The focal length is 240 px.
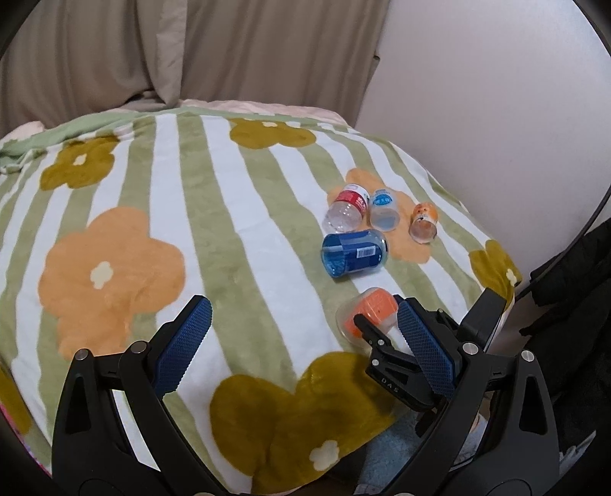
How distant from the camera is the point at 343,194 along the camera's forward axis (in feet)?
1.438

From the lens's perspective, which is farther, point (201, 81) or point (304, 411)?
point (201, 81)

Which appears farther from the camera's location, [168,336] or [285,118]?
[285,118]

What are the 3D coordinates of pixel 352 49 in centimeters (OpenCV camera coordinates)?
(22.7, -89.0, 84.5)

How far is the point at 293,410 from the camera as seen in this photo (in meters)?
0.204

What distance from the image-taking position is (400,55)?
770 mm

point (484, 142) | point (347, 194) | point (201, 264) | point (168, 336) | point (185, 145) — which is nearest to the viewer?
point (168, 336)

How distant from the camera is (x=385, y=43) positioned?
80.7 cm

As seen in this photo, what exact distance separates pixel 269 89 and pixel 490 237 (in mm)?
1021

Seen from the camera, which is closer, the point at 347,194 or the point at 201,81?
the point at 347,194

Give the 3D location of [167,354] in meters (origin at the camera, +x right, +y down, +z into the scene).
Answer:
(-0.051, 0.044, 0.069)

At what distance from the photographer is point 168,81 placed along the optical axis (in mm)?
531

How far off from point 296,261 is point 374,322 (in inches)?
6.10

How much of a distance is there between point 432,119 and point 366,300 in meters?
0.865

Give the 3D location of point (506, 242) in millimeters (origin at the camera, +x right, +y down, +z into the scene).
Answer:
(713, 21, 609)

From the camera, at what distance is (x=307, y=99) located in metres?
0.994

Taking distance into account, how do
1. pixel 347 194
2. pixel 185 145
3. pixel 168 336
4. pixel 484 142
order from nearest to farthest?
pixel 168 336 < pixel 347 194 < pixel 185 145 < pixel 484 142

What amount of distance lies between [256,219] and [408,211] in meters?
0.363

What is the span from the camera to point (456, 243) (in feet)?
1.686

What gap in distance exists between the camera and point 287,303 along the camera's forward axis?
0.999 ft

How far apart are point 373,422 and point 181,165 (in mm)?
576

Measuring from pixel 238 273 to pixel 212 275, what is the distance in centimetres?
3.7

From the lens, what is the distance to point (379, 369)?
19.9cm
